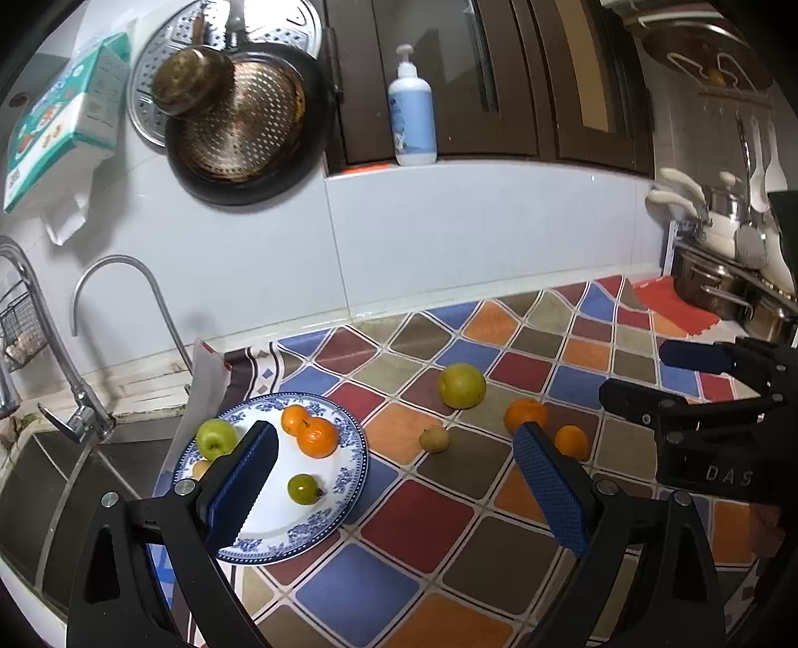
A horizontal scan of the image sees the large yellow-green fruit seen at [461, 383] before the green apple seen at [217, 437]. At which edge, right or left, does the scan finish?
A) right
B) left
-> B
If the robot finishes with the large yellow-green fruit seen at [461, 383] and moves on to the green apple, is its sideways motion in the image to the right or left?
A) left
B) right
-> A
